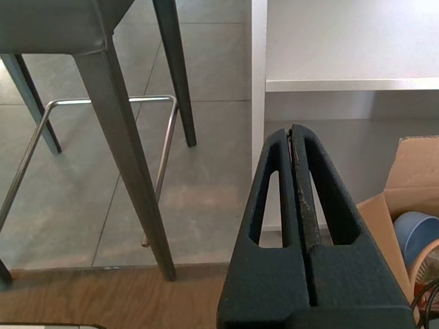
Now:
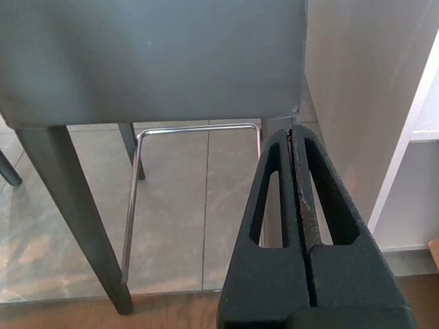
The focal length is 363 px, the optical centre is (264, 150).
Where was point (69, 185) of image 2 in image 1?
out of view
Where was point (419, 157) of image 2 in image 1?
[344, 134]
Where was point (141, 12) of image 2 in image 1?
out of view
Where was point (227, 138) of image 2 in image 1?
[156, 115]
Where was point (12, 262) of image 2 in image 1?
out of view
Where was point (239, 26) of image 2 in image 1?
out of view
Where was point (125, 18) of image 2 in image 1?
out of view
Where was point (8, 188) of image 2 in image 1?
out of view
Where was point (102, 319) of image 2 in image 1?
out of view
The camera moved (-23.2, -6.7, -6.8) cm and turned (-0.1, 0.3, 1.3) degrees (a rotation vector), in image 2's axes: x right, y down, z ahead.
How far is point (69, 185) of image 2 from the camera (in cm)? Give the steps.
Same point in image 1: out of view, so can't triangulate
Depth ≈ 54.6 cm
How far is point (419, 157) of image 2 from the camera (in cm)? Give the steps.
Same point in image 1: (344, 134)
Lens distortion: small
With the camera's turn undone = (344, 134) rotated by (0.1, -0.3, -1.3) degrees = (342, 132)
Disparity in x = 342 - 419 = -77 px
Pixels from centre = 342 - 264 = 78 px
Depth = (focal length · move right - pixels from centre · move ahead) / disparity = (363 · (-23.2) - 78 · (-6.8)) / (-77) = (-8421.6 - (-530.4)) / (-77) = -7891.2 / (-77) = 102.5 cm
